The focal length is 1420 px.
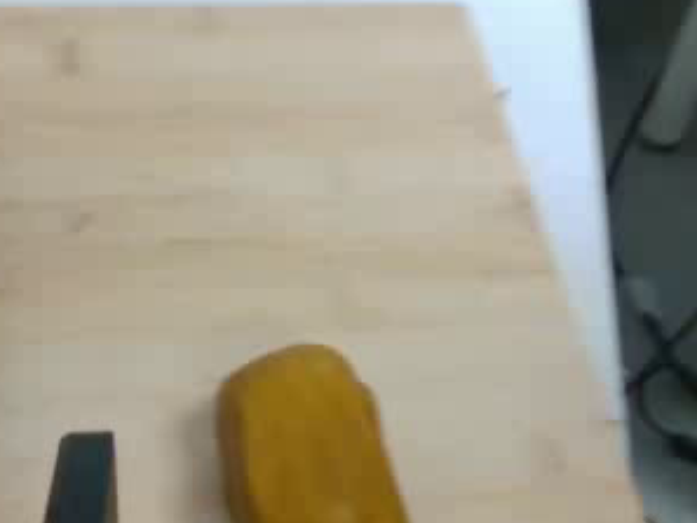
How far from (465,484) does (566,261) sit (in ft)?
0.404

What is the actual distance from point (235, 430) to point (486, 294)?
0.148 m

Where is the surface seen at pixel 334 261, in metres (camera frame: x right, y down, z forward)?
(-0.006, 0.000, 0.568)

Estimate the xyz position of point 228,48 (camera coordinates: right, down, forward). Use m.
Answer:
(-0.054, -0.096, 0.639)

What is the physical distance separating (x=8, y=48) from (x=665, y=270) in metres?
1.256

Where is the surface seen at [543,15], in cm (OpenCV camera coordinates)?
(9.1, -11.7, 69.3)

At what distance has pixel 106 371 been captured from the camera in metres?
0.513

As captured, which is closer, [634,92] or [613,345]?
[613,345]

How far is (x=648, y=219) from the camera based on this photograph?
1.800m

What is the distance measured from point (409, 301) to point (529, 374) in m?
0.054

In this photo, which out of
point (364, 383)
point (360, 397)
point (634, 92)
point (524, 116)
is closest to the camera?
point (360, 397)

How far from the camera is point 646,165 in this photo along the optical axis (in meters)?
1.858

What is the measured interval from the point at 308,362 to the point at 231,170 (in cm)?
13.9

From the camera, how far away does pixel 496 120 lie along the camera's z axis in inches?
25.14

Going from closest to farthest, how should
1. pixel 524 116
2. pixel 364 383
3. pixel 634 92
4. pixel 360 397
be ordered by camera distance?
1. pixel 360 397
2. pixel 364 383
3. pixel 524 116
4. pixel 634 92

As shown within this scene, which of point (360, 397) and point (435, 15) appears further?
point (435, 15)

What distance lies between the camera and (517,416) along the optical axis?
1.759ft

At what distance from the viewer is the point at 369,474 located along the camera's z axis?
1.495 ft

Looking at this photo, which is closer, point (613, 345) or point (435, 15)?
point (613, 345)

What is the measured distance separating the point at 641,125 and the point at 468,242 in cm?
134.3

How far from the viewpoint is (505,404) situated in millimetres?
538

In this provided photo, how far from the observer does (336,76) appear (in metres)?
0.639

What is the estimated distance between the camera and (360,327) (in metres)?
0.549
